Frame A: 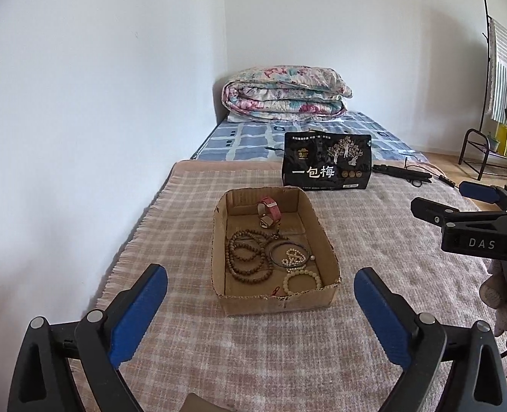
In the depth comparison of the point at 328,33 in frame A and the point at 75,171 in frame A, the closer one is the point at 75,171 in frame A.
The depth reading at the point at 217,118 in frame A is 130.2 centimeters.
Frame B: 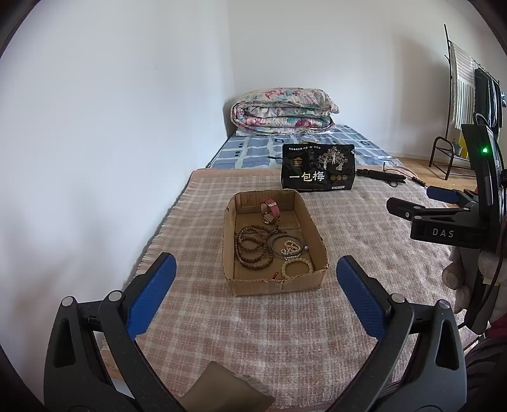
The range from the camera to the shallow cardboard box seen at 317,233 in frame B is 35.3 centimeters.
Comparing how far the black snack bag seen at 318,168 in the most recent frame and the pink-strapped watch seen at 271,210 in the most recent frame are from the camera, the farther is the black snack bag.
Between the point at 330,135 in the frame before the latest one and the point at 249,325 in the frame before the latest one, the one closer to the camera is the point at 249,325 in the frame before the latest one.
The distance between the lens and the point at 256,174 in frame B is 72.5 centimeters.
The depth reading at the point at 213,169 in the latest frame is 76.8 centimeters.
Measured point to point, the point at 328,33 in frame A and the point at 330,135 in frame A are 137.7 centimeters apart.
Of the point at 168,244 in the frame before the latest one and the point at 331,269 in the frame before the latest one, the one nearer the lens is the point at 331,269 in the frame before the latest one.
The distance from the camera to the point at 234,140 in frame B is 126.5 centimeters.
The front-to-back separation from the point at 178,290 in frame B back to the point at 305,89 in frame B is 82.2 centimeters.
